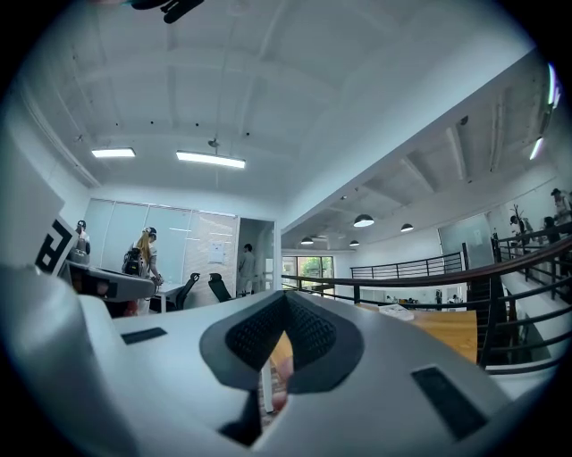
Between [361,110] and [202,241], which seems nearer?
[361,110]

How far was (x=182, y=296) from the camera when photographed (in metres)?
1.81

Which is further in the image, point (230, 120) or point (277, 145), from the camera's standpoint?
point (277, 145)

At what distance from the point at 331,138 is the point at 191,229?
10.697ft

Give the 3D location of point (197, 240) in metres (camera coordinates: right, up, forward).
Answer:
(-1.925, -0.319, 2.599)

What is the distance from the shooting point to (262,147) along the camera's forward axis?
2744 millimetres

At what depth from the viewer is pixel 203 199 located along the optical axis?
2.90 meters

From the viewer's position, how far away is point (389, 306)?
80.5 centimetres

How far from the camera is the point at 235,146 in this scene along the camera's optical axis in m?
2.58

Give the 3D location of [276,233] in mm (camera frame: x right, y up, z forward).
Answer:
(-240, -191, 3374)

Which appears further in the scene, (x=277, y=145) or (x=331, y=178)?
(x=277, y=145)

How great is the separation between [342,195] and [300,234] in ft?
16.30

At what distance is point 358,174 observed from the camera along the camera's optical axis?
1.39 m

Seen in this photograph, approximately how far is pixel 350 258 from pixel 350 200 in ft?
15.43

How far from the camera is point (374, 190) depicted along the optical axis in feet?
13.85

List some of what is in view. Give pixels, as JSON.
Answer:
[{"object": "table", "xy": [455, 329]}]

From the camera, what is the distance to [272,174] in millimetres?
3500

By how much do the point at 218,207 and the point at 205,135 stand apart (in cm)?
163.3
